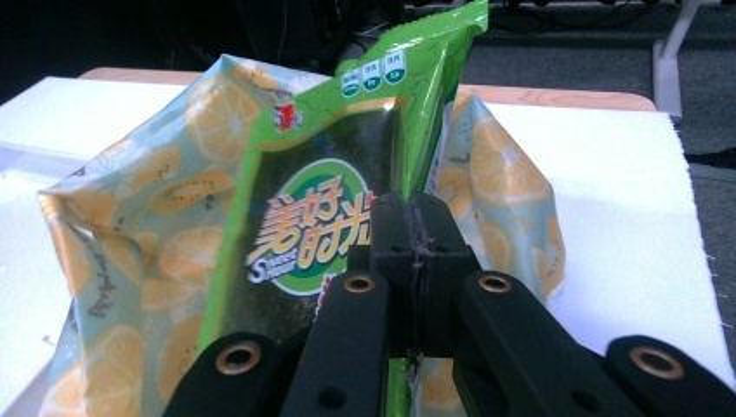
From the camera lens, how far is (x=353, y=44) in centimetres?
186.0

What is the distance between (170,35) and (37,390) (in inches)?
58.85

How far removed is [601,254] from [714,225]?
0.91 metres

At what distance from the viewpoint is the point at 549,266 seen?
0.17 meters

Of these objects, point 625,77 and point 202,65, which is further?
point 202,65

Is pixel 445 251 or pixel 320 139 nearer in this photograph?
pixel 445 251

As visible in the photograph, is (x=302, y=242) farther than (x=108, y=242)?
No

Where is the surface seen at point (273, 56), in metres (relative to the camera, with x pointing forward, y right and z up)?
(1.527, -0.378, 0.621)

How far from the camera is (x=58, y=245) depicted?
0.478 ft

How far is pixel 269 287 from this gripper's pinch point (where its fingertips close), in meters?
0.05

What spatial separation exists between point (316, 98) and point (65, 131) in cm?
45.2

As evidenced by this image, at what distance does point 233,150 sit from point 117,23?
141.5cm

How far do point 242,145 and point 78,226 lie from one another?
0.09 metres

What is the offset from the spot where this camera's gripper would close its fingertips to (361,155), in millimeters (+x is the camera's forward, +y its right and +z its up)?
(26, -11, 28)

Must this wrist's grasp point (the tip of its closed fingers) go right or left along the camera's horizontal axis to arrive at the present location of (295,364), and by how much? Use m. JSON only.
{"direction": "left", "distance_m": 0.021}

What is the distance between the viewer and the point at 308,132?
16.4 cm

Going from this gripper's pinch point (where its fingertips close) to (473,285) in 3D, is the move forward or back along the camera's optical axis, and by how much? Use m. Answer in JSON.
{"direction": "back", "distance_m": 0.040}

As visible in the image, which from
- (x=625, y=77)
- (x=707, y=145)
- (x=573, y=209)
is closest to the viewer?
(x=573, y=209)

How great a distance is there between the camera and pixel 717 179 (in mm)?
941

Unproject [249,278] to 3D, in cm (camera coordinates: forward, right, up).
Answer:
(14.6, -4.5, -2.7)

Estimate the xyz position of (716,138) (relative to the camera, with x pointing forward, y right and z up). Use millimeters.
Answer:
(1057, 987, 201)

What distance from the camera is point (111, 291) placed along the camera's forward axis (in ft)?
0.49

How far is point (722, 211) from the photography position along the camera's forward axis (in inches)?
34.72

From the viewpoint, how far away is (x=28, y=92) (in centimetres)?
54.8

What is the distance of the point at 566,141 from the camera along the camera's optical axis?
0.30m

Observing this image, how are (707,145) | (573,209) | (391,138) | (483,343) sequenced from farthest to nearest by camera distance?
(707,145) > (573,209) > (391,138) > (483,343)

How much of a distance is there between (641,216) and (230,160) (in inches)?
10.25
